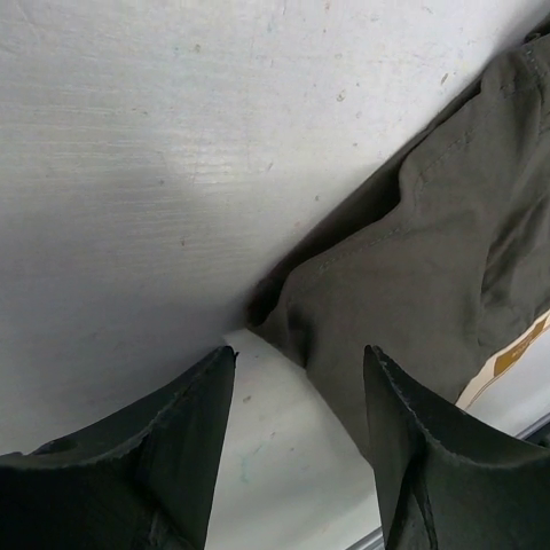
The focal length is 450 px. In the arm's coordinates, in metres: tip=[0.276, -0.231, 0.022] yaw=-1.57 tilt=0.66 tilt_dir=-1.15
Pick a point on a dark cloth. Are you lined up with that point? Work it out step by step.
Dark cloth: at (541, 172)
Where the gripper would land if lowered vertically: (283, 336)
Error right in the picture ≈ 0.136 m
Error up in the picture ≈ 0.033 m
Picture right, in the arm's axes = (cos(yaw), sin(yaw)) = (cos(-1.57), sin(-1.57)) = (0.001, -1.000)
Picture up, in the arm's axes = (-sin(yaw), cos(yaw)) = (1.000, 0.001)
Move = error right × picture right + error up × picture up = 0.136 × (0.001, -1.000) + 0.033 × (1.000, 0.001) = (0.033, -0.136) m
Goal = tip + move = (0.276, -0.231) + (0.033, -0.136) = (0.309, -0.367) m
Distance to move = √(0.033² + (-0.136)²) = 0.140 m
Lined up (within 0.02 m)? 0.140 ≥ 0.02, so no
